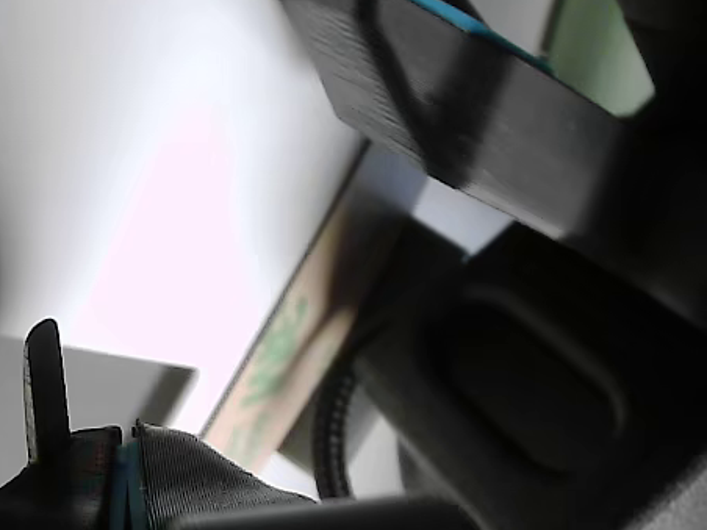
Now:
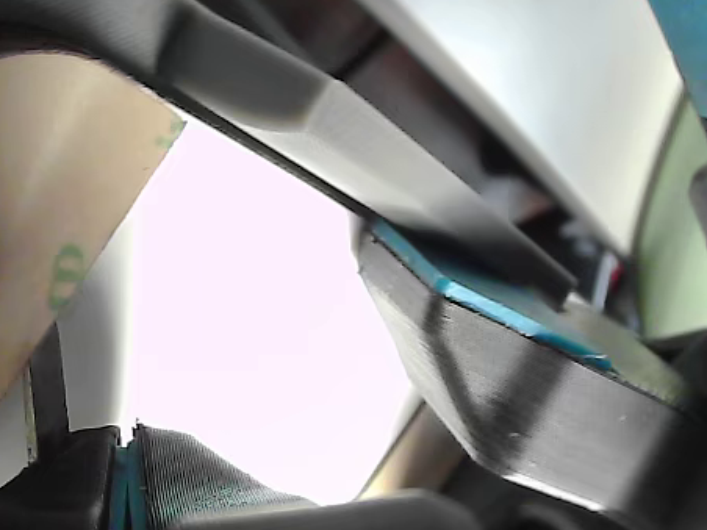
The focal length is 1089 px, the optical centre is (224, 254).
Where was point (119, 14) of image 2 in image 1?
out of view
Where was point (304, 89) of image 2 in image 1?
out of view
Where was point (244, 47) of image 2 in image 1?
out of view
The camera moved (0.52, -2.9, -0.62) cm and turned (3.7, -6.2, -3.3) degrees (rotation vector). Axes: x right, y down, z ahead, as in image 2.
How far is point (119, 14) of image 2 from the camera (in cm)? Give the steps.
Same point in image 1: out of view, so can't triangulate
Estimated depth ≈ 11.3 cm
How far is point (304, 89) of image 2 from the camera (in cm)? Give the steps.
Same point in image 1: out of view, so can't triangulate
Estimated depth ≈ 11.0 cm
